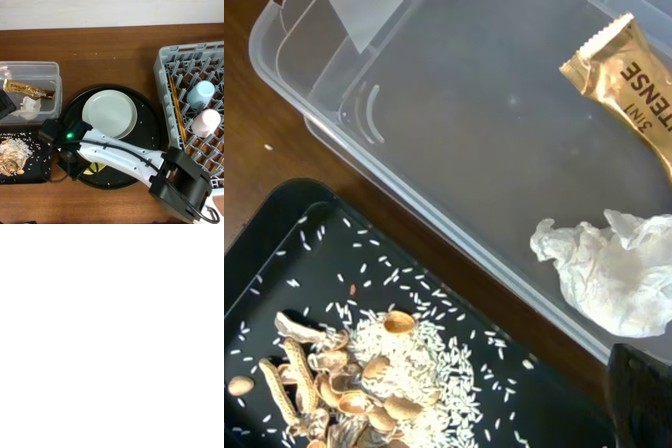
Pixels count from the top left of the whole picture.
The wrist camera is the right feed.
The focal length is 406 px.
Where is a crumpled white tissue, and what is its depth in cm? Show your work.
Location: (630, 267)
Opposite edges: (613, 334), (623, 213)
Size in the image = sqrt((623 - 613)^2 + (334 - 213)^2) = 121 px
Actual size ≈ 6.3 cm
Depth = focal length * actual size / size in the image = 406 * 6.3 / 121 = 21.1 cm
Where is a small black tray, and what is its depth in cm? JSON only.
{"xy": [252, 299], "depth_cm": 27.7}
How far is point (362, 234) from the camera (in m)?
0.272
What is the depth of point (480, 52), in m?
0.270
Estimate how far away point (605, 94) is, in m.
0.234
